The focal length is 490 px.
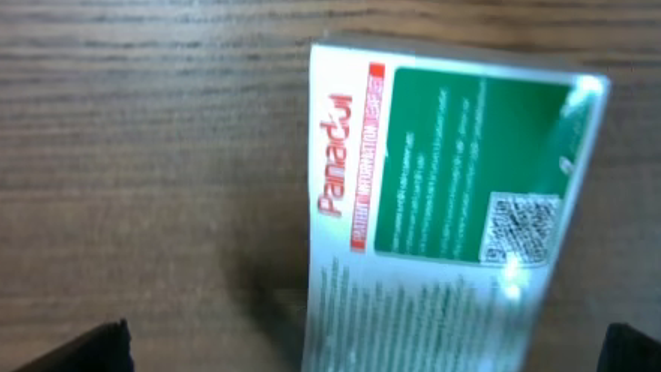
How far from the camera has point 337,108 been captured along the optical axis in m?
0.087

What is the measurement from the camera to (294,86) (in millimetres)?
114

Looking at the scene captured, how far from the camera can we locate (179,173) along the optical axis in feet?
0.414

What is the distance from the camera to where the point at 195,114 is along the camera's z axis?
0.120 m

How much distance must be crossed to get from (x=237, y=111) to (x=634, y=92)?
92mm

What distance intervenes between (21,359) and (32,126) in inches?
3.00

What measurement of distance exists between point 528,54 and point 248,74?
0.064 meters

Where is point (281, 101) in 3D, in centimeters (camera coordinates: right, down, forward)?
(-1.1, -2.0, 11.6)

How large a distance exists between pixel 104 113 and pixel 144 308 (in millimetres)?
56

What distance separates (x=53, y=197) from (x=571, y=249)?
0.136 m

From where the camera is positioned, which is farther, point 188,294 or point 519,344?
point 188,294

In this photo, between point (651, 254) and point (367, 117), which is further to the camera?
point (651, 254)

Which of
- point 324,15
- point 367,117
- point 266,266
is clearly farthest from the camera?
point 266,266

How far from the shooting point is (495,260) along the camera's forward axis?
9.1 cm

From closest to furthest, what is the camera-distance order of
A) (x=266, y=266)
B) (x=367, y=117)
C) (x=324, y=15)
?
(x=367, y=117)
(x=324, y=15)
(x=266, y=266)

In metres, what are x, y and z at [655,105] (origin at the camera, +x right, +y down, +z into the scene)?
(0.074, -0.018, 0.104)

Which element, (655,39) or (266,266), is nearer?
(655,39)

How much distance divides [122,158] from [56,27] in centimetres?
3.3

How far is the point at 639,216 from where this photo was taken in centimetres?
11.4

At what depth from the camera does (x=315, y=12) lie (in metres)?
0.108

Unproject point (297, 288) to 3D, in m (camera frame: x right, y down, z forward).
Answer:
(-0.009, 0.028, 0.134)

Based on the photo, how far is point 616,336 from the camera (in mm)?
86

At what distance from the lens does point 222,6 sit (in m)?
0.110
